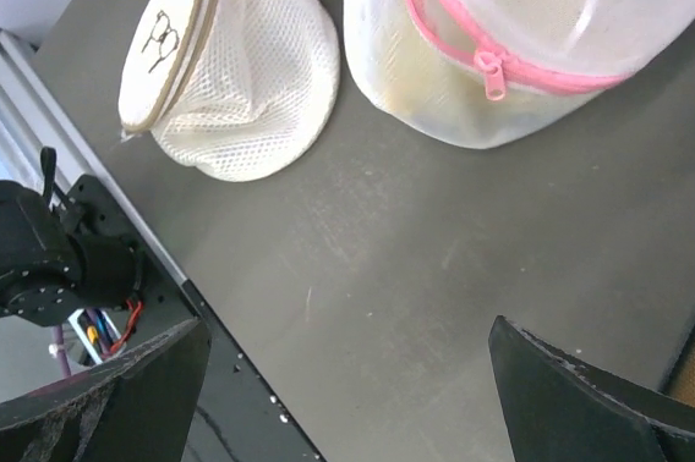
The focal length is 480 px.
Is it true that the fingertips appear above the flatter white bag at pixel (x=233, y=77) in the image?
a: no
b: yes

a

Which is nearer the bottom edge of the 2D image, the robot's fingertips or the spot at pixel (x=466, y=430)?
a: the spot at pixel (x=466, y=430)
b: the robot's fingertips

a

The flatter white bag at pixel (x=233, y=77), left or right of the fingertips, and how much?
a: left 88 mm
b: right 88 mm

a

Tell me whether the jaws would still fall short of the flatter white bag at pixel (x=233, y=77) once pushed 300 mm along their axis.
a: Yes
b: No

b

